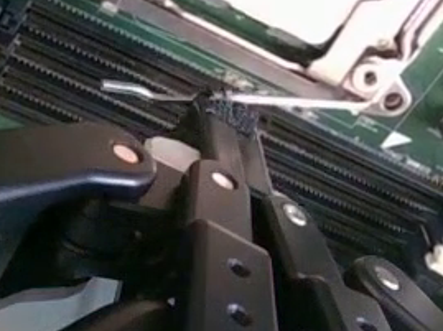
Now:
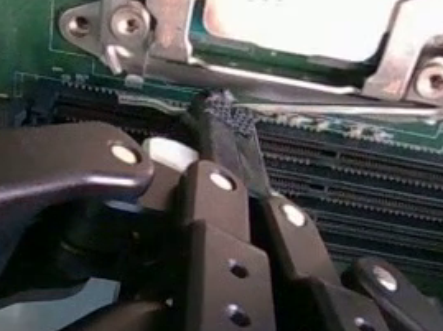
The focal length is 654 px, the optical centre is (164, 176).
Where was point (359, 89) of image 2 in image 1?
[304, 69]
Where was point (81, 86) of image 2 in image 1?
[54, 0]
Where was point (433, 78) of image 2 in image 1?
[368, 74]
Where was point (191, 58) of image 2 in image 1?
[168, 1]
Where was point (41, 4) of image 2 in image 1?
out of view
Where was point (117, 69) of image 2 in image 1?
out of view
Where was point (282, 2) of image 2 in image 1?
out of view
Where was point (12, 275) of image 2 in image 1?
on the gripper
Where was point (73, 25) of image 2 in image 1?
out of view
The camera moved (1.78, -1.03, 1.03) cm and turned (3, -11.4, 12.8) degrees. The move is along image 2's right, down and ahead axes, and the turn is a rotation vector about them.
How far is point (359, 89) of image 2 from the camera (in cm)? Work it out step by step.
In image 1: (304, 69)
Lens distortion: small
Without the rotation = (304, 69) rotated by (-3, 11.4, -12.8) degrees = (419, 53)
Shift in x = 419 − 359 = 60 px
Pixels from centre = 419 − 164 = 255 px
Depth = (focal length × move right − pixels from centre × move ahead) / shift = (654 × 1.78 − 255 × 1.03) / 60 = (1164.12 − 262.65) / 60 = 901.47 / 60 = 15.0 cm
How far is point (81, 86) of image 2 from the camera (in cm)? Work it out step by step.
In image 1: (54, 0)
Lens distortion: small
Without the rotation = (54, 0) rotated by (-3, 11.4, -12.8) degrees = (153, 52)
Shift in x = 153 − 81 = 72 px
Pixels from centre = 153 − 164 = -11 px
Depth = (focal length × move right − pixels from centre × move ahead) / shift = (654 × 1.78 − (-11) × 1.03) / 72 = (1164.12 − (-11.33)) / 72 = 1175.45 / 72 = 16.3 cm
